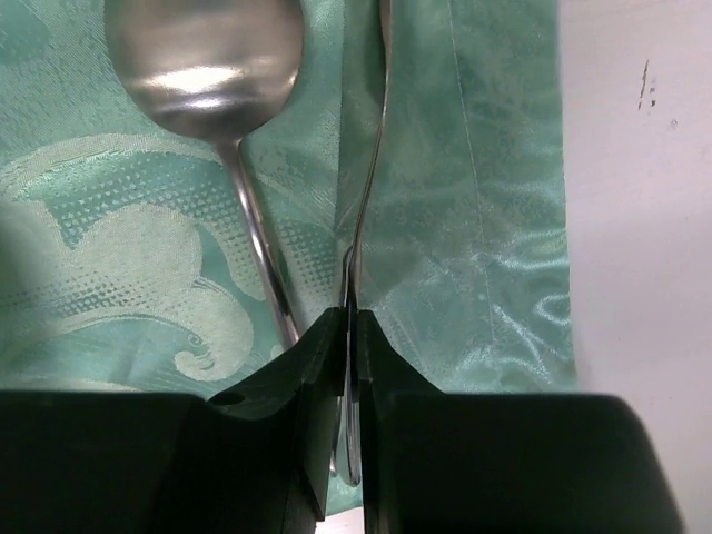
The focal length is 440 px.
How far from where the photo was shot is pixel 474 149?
5.09 inches

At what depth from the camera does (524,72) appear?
12.1 centimetres

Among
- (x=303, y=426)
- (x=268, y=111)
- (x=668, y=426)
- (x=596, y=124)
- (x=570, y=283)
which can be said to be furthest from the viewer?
(x=570, y=283)

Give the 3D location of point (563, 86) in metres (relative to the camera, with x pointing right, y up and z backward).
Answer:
(0.058, 0.053, -0.128)

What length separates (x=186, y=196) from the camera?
0.414 ft

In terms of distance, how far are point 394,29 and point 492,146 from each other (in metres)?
0.04

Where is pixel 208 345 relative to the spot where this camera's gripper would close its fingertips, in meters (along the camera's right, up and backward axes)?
(-0.051, -0.010, -0.007)

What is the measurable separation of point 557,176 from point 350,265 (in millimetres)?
71

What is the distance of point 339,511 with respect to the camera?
209mm

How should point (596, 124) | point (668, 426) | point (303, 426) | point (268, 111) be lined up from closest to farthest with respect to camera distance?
point (668, 426), point (303, 426), point (268, 111), point (596, 124)

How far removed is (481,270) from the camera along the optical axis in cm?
15.1

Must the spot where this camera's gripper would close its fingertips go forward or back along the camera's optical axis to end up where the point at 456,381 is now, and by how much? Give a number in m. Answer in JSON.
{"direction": "forward", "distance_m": 0.024}

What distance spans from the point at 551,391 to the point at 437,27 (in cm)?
13.7

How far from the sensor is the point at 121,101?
0.11 m

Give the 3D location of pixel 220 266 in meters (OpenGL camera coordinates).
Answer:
(-0.047, -0.001, -0.140)

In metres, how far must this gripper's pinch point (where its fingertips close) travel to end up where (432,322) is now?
0.03

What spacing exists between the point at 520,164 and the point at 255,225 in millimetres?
82

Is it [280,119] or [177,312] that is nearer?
[280,119]

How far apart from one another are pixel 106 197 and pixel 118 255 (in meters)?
0.02

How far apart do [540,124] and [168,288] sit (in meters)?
0.13

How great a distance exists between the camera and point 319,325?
12.7 centimetres

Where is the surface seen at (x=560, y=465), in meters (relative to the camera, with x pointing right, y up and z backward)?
(0.014, -0.014, -0.030)

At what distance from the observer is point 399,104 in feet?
0.39

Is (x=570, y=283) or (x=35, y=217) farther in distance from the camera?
(x=570, y=283)

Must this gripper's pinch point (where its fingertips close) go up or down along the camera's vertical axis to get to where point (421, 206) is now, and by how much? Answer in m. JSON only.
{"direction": "up", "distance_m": 0.037}

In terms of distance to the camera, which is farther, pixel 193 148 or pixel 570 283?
pixel 570 283

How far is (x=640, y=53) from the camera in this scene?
127 millimetres
